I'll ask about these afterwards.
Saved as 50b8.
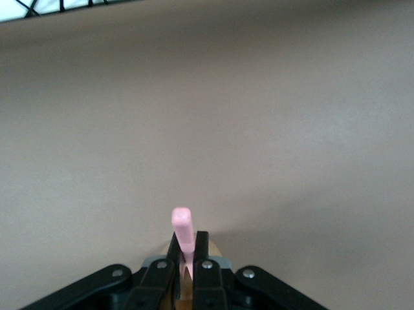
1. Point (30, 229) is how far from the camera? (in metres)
Roughly 0.306 m
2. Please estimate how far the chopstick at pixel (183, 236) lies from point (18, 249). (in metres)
Roughly 0.295 m
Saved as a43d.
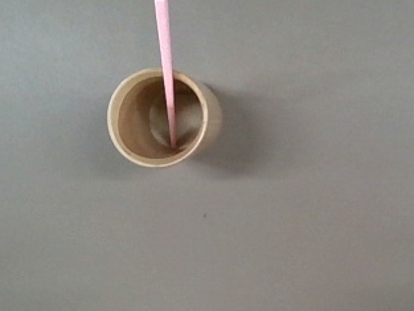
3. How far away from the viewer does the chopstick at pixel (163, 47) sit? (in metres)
Roughly 0.386 m
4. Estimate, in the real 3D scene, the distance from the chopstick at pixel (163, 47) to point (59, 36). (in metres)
Roughly 0.222 m
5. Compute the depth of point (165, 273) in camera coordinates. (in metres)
Roughly 0.576 m
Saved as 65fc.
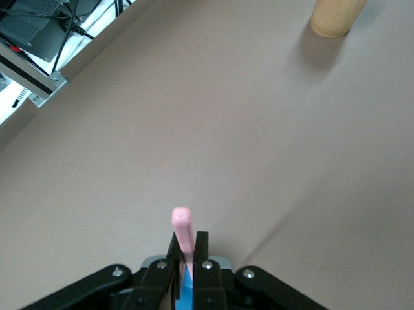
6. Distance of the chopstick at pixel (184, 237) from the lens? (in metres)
Roughly 0.116 m
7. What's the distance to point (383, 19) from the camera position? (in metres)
Roughly 0.485 m
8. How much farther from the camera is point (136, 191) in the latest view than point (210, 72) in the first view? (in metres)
0.114 m
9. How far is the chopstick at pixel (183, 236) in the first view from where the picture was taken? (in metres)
Roughly 0.119 m
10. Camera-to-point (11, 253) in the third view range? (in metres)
Roughly 0.454 m
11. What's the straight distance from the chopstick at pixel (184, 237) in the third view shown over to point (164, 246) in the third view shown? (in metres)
Roughly 0.340 m
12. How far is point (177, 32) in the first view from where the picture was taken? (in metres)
Roughly 0.347 m
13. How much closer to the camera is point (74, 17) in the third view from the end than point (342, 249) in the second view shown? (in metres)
0.206 m
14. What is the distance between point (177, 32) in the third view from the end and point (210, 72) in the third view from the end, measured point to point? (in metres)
Roughly 0.073 m
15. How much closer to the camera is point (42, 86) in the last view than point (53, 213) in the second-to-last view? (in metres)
0.097 m
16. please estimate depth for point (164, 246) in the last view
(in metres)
Roughly 0.428 m
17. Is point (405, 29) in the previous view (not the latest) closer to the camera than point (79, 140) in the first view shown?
No
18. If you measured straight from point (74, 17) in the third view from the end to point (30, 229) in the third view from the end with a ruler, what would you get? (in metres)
Roughly 0.285 m
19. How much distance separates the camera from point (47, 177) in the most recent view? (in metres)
Roughly 0.482 m
